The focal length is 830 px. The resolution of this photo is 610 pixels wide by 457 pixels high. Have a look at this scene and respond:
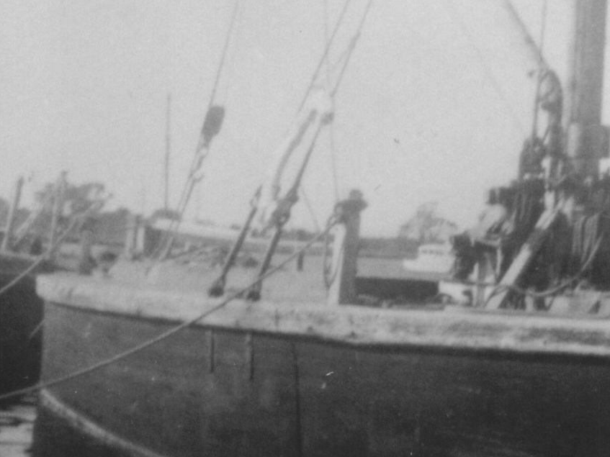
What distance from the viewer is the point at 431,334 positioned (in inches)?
202

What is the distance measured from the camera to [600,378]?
15.2 feet

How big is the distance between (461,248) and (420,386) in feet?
6.55

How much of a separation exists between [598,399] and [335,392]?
1705 millimetres

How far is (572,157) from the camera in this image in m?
6.58

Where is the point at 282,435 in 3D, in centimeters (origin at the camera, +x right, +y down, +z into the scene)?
(-17, 153, 607)

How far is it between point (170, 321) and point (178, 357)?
327 millimetres

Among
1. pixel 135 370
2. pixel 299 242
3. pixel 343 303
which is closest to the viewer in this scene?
pixel 343 303

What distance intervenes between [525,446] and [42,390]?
24.2ft

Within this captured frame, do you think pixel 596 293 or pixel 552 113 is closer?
pixel 596 293

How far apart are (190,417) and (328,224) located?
212cm

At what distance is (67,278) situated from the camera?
9.71 meters

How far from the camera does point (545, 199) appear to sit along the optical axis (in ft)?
21.9

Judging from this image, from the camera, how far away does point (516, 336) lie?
484 cm

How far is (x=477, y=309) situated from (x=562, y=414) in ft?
2.94

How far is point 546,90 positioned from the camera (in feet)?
22.8

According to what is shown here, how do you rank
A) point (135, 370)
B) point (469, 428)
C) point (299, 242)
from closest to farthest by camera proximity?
point (469, 428)
point (135, 370)
point (299, 242)

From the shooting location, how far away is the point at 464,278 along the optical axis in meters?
7.07

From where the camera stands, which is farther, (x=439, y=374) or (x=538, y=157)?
(x=538, y=157)

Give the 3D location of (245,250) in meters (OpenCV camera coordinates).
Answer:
(-0.99, 0.37, 13.79)

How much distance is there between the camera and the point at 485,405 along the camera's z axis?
16.4 ft

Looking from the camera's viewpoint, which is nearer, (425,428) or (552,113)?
(425,428)

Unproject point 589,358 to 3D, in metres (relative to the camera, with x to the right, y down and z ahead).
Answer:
(1.50, 0.70, 4.64)
